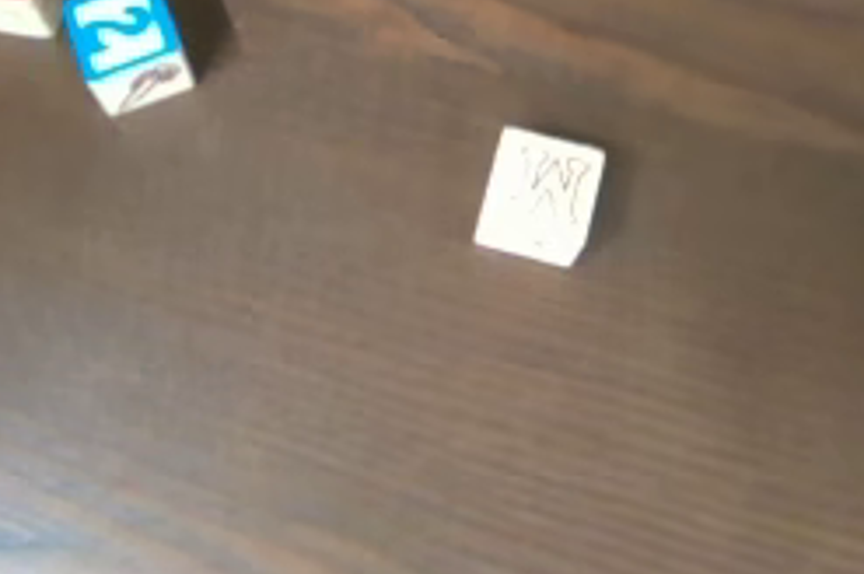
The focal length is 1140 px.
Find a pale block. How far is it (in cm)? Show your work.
Position in the image: (540, 208)
Opposite edges: (525, 257), (556, 142)
Apparent span = sqrt((556 - 525)**2 + (257 - 142)**2) = 119 px
Physical span ~ 3.4 cm
Depth = focal length * physical span / apparent span = 1140 * 3.4 / 119 = 32.6 cm
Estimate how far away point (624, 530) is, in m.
0.327
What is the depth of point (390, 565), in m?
0.327
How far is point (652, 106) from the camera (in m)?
0.362
